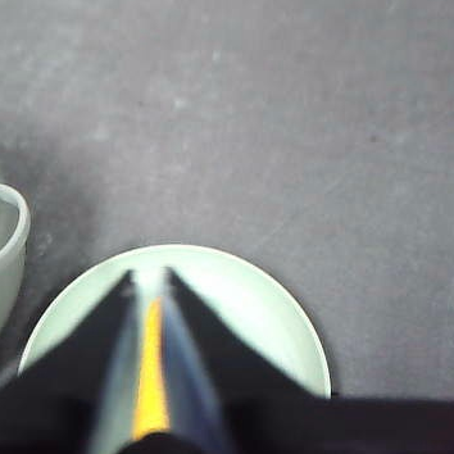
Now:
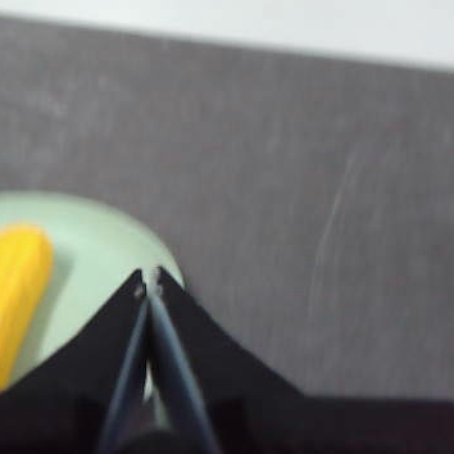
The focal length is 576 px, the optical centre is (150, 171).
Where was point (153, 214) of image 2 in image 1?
[285, 245]
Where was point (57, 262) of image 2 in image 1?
hidden
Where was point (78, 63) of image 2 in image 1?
[190, 27]
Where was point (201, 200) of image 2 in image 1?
[331, 224]
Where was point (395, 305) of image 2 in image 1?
out of view
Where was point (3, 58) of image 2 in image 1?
[114, 27]
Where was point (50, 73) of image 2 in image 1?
[164, 47]
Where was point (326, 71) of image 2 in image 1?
out of view
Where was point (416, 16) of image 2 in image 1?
out of view
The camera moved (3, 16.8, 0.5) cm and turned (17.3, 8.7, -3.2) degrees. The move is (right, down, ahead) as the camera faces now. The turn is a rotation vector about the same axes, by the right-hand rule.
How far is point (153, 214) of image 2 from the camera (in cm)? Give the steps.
Match in image 1: (285, 245)
Lens distortion: small
Without the rotation = (285, 245) rotated by (-17.3, -8.7, 3.2) degrees = (193, 437)
Shift in y = 437 − 214 = 223 px
Pixels from centre = 437 − 171 = 266 px
Depth = (focal length × move down − pixels from centre × move ahead) / shift = (576 × 16.8 − 266 × 0.5) / 223 = (9676.8 − 133) / 223 = 9543.8 / 223 = 42.8 cm
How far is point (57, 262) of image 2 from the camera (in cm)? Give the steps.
Match in image 1: hidden, so can't triangulate
Estimated depth ≈ 37.5 cm
